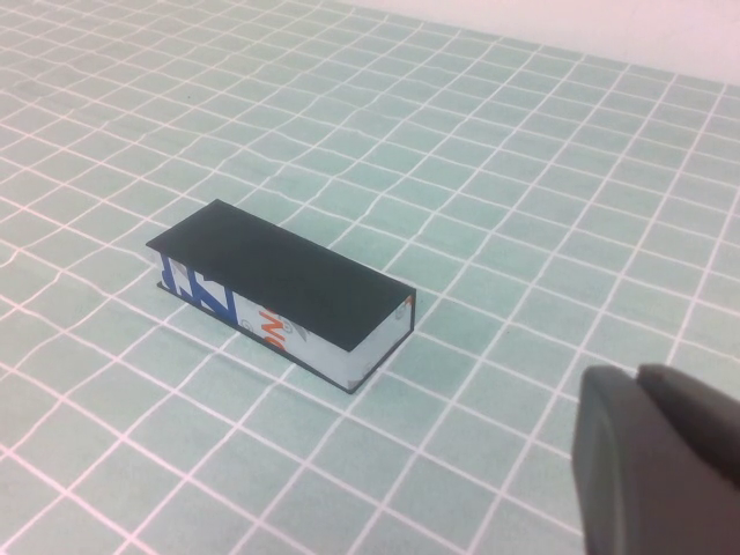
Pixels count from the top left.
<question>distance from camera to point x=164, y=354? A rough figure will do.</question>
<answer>Approx. 44 centimeters.</answer>
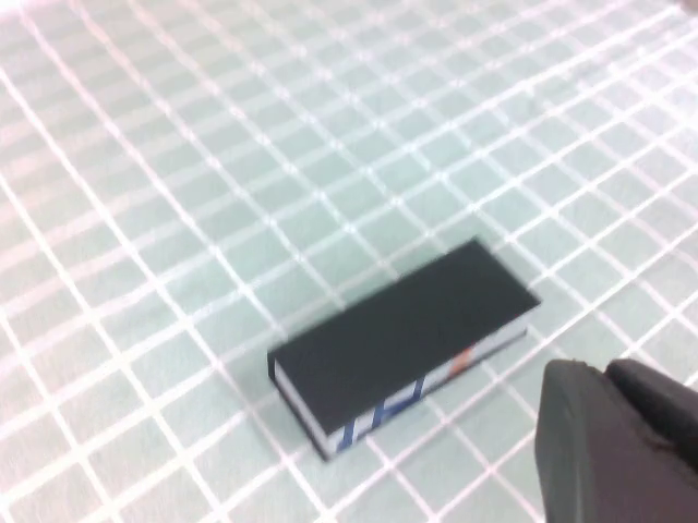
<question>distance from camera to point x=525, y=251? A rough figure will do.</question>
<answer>Approx. 47 centimeters.</answer>
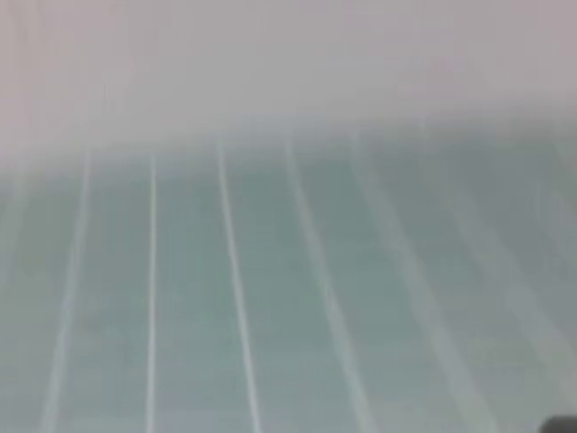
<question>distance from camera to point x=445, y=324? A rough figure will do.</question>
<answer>Approx. 55 centimeters.</answer>
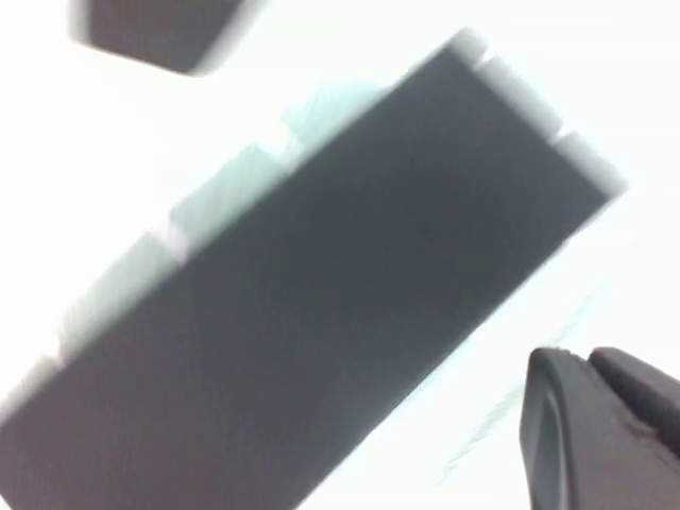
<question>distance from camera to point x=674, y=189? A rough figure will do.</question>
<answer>Approx. 23 centimeters.</answer>
